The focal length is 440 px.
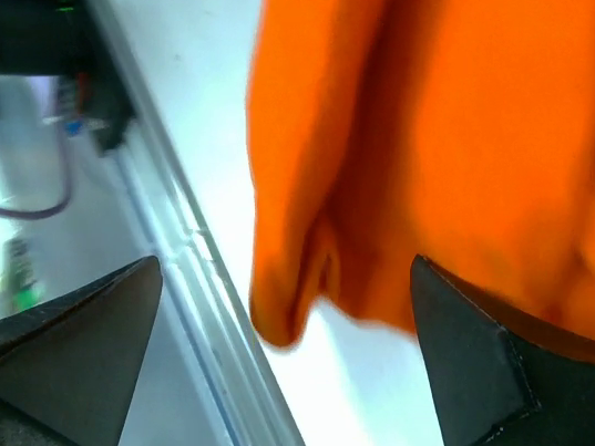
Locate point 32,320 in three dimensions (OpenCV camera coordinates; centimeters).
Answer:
(-5.5, 2.0, 9.1)

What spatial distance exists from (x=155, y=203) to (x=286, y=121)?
19.5cm

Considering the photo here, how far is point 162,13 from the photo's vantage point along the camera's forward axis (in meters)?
0.259

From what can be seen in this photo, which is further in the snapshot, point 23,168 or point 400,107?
point 23,168

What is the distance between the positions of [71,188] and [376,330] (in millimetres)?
366

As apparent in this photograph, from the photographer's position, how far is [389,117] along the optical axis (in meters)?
0.153

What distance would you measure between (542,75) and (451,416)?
9.3 cm

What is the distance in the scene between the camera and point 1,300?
31.24 inches

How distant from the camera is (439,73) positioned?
13.5 centimetres

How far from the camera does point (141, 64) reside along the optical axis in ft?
0.950

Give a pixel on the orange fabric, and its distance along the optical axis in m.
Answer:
(457, 117), 0.133 m

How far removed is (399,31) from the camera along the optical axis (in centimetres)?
14.2

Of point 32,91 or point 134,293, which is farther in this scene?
point 32,91

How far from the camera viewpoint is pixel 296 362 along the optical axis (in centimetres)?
23.3

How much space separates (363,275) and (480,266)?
2.04 inches

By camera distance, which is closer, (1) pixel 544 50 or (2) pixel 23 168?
(1) pixel 544 50

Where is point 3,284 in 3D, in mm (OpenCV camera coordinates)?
(-517, 109, 765)

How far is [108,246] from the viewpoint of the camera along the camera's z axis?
15.43 inches
